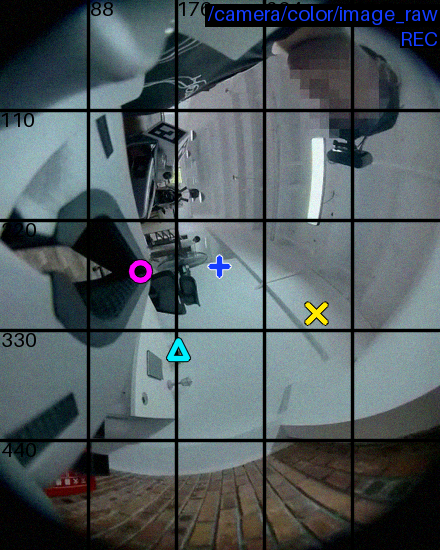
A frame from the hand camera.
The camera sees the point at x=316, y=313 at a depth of 131.1 cm.
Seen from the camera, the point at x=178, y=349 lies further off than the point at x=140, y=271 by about 104.2 cm.
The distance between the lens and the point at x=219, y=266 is 244.4 cm.
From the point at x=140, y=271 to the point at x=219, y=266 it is 235.1 cm.
